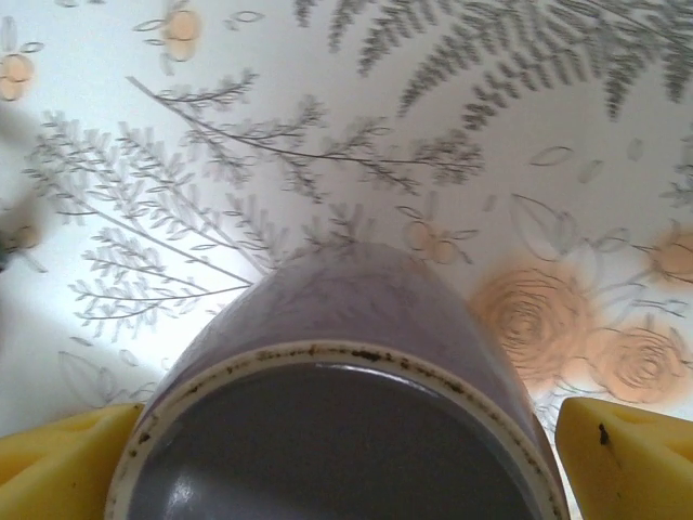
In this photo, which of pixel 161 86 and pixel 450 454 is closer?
pixel 450 454

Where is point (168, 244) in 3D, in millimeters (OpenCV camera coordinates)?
(-64, -5, 150)

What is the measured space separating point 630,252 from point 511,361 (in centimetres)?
5.3

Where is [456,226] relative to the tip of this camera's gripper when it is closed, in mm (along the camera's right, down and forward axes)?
(35, -47, 49)

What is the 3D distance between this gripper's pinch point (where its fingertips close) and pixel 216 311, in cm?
7.8

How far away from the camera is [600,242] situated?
139 mm

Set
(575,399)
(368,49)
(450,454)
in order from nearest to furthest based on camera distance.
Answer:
(450,454) < (575,399) < (368,49)

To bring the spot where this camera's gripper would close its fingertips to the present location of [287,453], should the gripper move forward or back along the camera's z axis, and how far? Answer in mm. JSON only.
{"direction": "back", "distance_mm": 28}

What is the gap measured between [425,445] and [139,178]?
0.132 metres

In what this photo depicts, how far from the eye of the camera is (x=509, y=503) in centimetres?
6.4

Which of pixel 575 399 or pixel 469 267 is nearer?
pixel 575 399

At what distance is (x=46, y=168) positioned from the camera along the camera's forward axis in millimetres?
149

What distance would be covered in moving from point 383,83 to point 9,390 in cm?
18.0

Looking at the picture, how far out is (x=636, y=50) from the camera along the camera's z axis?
13.1cm

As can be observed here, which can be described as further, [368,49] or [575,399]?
[368,49]

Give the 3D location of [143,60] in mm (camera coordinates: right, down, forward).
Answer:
(-70, -68, 142)

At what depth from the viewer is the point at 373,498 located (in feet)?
0.214

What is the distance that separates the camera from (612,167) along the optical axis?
136 mm

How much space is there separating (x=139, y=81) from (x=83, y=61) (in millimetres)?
21

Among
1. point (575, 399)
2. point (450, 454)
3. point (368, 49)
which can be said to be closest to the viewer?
point (450, 454)

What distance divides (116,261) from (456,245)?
4.75 inches

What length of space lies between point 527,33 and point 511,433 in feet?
0.407

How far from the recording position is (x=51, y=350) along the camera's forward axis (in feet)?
0.518

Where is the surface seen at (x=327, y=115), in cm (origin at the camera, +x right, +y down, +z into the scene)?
(-0.7, -4.8, 14.0)

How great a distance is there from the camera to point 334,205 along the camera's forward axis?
0.472 feet

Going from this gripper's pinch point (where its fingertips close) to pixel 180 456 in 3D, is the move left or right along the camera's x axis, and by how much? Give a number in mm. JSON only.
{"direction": "left", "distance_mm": 28}

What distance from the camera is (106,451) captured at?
7.8 cm
